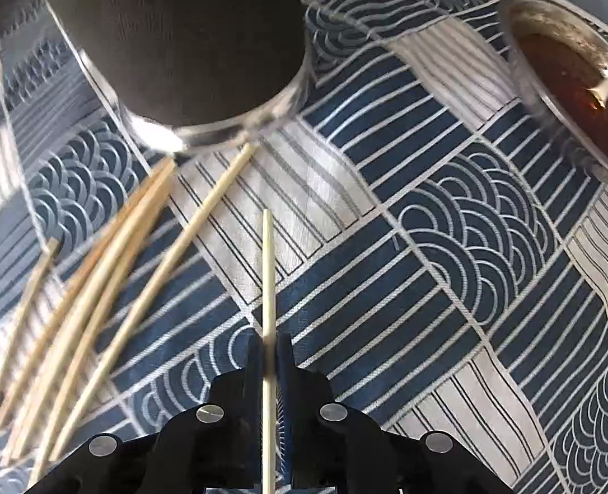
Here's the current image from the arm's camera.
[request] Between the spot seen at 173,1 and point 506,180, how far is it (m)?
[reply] ~0.166 metres
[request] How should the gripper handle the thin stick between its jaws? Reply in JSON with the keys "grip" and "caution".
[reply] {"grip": "Hold it firmly but gently between both jaws", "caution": "Avoid squeezing or bending it hard, as it could snap or slip"}
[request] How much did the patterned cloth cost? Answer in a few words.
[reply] Can't tell from the photo.
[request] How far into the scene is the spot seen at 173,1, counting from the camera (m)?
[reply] ~0.082 metres
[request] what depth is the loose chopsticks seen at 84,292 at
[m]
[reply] ~0.139 metres
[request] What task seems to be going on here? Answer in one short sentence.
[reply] The gripper seems to be picking up thin wooden sticks one at a time, perhaps to put them in a container.
